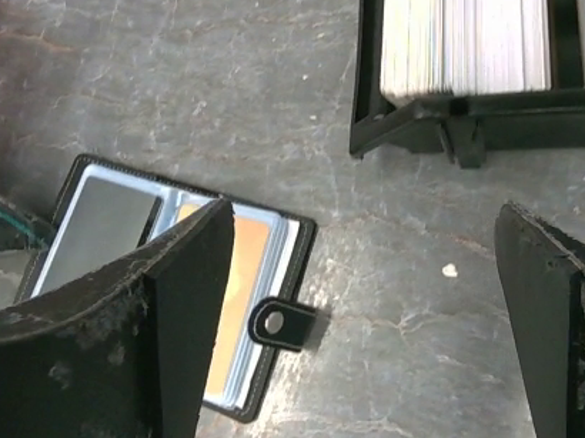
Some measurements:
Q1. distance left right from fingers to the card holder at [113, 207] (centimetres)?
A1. 14.5 cm left

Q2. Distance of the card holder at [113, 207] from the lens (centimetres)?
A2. about 32.2 cm

